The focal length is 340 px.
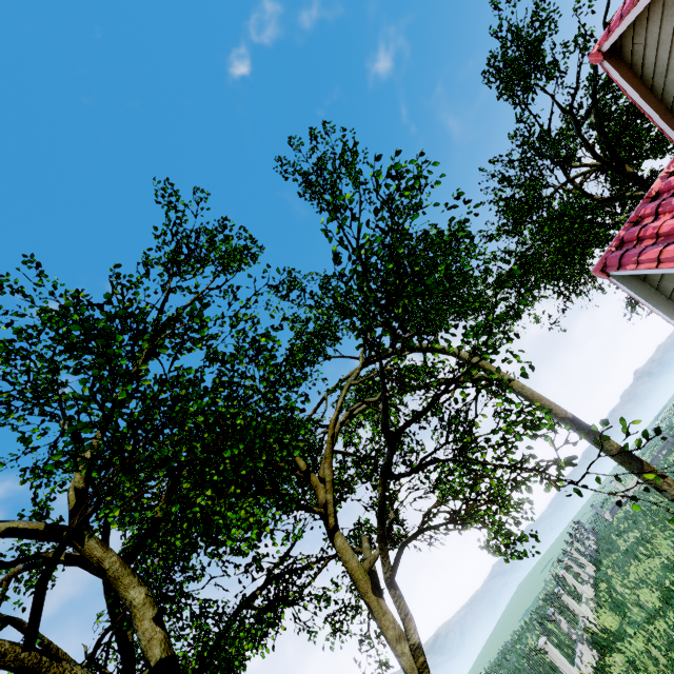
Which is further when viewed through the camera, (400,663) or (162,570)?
(162,570)

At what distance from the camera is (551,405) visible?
850 inches

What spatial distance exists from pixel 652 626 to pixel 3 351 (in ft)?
78.1

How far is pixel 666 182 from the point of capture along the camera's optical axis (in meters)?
6.62

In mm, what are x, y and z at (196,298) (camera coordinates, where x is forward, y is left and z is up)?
(10758, 4488, 1227)

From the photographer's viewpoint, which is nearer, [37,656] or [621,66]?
[37,656]

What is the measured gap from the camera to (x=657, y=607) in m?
13.9

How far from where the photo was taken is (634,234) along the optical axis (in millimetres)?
6625

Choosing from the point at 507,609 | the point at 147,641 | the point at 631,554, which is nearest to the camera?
the point at 147,641

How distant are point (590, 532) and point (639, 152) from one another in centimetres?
3530

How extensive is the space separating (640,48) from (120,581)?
1661 centimetres

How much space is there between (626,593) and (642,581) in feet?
3.60

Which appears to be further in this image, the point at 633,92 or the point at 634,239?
the point at 633,92

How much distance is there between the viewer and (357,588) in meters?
8.43

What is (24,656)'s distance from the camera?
502 cm

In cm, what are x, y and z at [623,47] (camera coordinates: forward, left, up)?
(815, -694, 699)

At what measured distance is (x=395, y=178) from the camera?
5367 mm

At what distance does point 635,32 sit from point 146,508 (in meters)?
14.6

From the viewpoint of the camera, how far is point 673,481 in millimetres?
18047

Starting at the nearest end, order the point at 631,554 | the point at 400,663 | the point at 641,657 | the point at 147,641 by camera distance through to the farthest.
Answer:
the point at 147,641 → the point at 400,663 → the point at 641,657 → the point at 631,554

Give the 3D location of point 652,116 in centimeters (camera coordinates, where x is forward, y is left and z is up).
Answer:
(901, -843, 590)

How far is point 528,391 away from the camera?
886 inches

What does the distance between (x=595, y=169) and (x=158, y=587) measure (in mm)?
32726
